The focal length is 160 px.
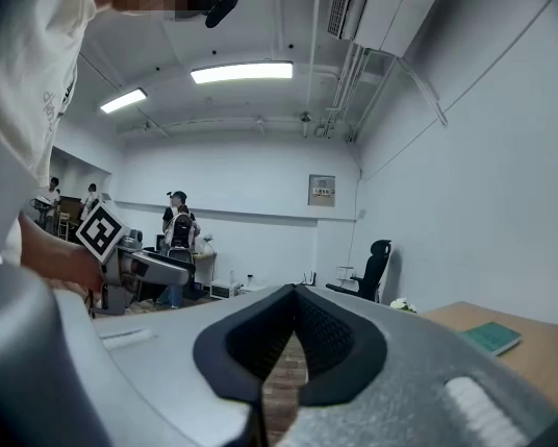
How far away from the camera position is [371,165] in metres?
1.95

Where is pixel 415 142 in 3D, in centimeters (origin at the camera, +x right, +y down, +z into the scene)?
(124.2, -73.4, 102.4)

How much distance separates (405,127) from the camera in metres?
1.13

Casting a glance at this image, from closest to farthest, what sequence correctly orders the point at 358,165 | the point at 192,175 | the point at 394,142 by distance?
the point at 394,142, the point at 358,165, the point at 192,175

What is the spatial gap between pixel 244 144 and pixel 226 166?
495 millimetres

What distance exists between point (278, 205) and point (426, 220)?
1.95 metres

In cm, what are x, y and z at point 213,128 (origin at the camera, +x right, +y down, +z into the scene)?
(-124.4, -172.8, 256.4)

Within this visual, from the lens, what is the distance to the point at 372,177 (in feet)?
6.40

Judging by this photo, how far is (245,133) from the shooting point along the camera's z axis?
257.7 cm

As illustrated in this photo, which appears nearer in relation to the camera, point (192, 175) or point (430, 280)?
point (430, 280)

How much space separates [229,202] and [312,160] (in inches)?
60.63

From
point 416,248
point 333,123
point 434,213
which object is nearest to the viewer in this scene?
point 434,213

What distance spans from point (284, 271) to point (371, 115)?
269.2cm

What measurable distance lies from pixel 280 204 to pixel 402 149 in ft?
5.94

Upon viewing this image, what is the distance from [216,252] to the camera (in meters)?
2.61

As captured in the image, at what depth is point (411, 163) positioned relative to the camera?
1.12 m

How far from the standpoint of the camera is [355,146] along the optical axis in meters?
2.37

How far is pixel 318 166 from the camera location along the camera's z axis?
7.993 feet

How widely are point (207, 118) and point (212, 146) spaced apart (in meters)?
0.51

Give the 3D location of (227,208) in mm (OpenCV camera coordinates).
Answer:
(-849, -233, 2553)

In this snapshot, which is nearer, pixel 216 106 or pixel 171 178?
pixel 216 106

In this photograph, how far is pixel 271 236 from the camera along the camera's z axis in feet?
8.27

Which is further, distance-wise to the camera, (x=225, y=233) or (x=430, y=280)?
(x=225, y=233)
